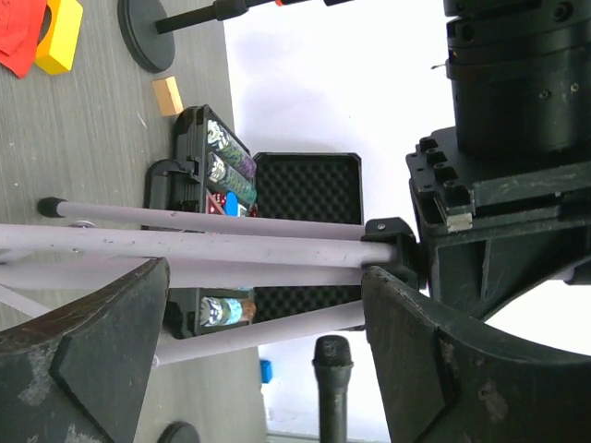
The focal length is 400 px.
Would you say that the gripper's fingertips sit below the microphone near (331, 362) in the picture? no
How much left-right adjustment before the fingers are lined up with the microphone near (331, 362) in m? 0.074 to the right
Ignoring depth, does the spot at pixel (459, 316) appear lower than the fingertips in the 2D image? yes
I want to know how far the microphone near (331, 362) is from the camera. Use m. 0.457
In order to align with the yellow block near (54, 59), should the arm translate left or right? left
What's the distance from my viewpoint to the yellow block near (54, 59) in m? 0.365
